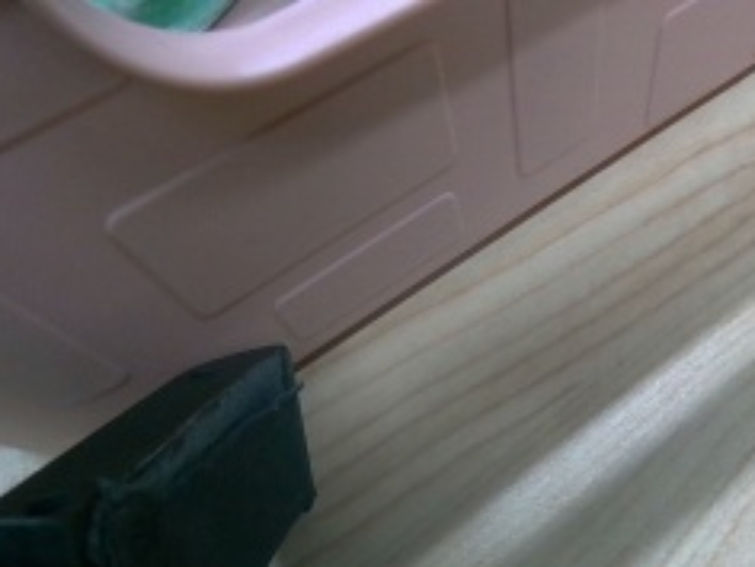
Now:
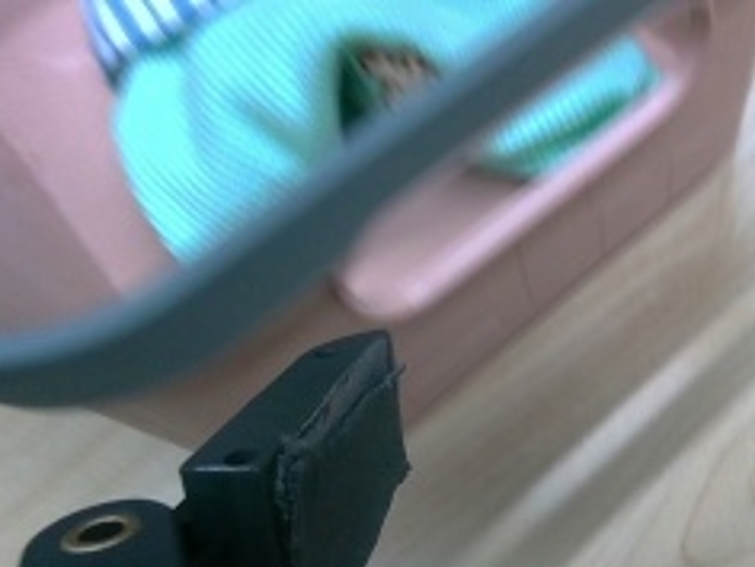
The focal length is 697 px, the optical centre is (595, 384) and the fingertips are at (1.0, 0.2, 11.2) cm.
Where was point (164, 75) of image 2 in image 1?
out of view
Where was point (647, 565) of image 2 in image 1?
out of view
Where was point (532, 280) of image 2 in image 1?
[525, 136]
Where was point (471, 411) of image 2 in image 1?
[400, 358]
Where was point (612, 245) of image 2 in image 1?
[662, 115]
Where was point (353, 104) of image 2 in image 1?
out of view
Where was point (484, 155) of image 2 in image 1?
out of view
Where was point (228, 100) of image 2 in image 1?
out of view
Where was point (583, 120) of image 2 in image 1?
out of view
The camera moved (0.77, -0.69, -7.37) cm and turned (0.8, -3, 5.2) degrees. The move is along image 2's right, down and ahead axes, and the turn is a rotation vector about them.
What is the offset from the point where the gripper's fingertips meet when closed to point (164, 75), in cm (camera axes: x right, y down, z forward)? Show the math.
Same point in image 1: out of view, so can't triangulate
Estimated depth ≈ 19.0 cm
Right of the camera ≈ -11.9 cm
Down from the camera ≈ -8.5 cm
Offset = (right, down, depth) − fingertips = (-11.9, -8.5, 19.0) − (1.0, 0.2, 11.2) = (-12.9, -8.7, 7.8) cm
If I closed now, would that point be between the fingertips? no
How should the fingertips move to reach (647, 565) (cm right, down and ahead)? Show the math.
Same point in image 1: out of view, so can't triangulate
Estimated depth ≈ 15.9 cm
Right of the camera = (x − centre x) × depth ÷ focal length = (647 − 595) × 15.9 ÷ 697 = 1.2 cm
Down from the camera = (y − centre y) × depth ÷ focal length = (565 − 384) × 15.9 ÷ 697 = 4.1 cm
Offset = (right, down, depth) − fingertips = (1.2, 4.1, 15.9) − (1.0, 0.2, 11.2) = (0.2, 3.9, 4.7) cm
If I closed now, would that point be between the fingertips? no
